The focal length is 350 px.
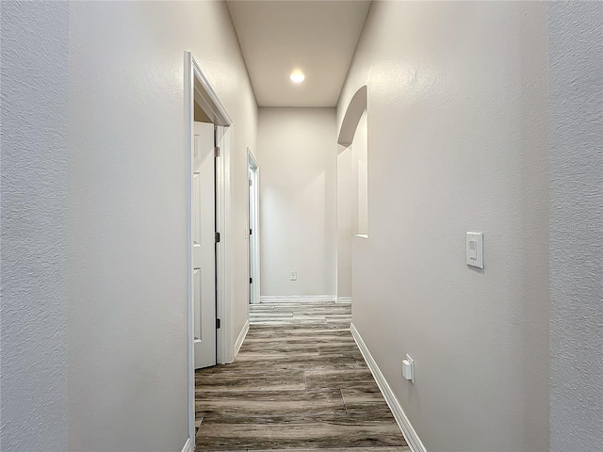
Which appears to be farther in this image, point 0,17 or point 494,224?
point 494,224

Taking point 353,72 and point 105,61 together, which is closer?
point 105,61

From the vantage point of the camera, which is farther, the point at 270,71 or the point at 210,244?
the point at 270,71

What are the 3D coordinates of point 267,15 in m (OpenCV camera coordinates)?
(-0.27, -1.66, 2.73)

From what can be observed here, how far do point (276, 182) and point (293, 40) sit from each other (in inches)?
83.1

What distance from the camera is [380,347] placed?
236cm

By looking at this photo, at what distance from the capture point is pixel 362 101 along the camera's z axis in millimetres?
3338

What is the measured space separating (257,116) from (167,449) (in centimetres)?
414

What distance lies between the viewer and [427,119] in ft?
5.01

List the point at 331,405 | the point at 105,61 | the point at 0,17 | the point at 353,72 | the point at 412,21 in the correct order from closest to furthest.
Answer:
the point at 0,17
the point at 105,61
the point at 412,21
the point at 331,405
the point at 353,72

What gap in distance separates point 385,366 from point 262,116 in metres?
3.78

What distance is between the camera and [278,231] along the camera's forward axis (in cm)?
494

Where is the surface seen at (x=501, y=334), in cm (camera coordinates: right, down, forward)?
(58, 31, 100)

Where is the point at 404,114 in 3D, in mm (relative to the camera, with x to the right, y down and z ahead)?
(544, -588, 1829)

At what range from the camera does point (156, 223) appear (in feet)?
4.37

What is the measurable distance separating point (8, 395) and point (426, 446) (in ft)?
5.37

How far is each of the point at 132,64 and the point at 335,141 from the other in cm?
395

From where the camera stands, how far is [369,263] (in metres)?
2.68

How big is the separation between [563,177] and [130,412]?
134 cm

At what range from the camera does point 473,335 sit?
115 cm

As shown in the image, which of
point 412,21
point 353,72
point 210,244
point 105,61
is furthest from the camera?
point 353,72

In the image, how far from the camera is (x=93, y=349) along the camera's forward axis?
0.93m

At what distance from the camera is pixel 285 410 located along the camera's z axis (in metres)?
2.07
